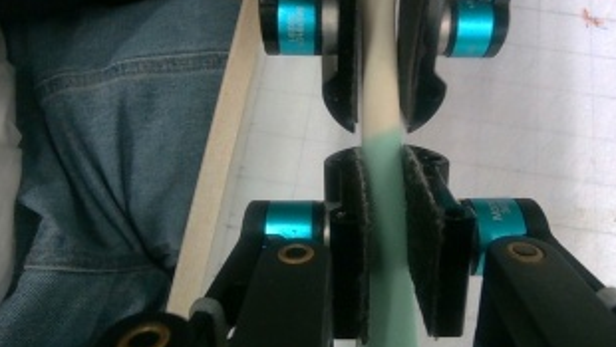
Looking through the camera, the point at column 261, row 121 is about 18.2 centimeters away.
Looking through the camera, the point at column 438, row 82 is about 11.2 centimeters away.
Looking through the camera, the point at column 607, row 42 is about 18.1 centimeters away.
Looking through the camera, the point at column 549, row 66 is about 18.0 centimeters away.
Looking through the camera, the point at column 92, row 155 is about 26.3 centimeters away.
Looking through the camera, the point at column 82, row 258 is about 23.9 centimeters away.
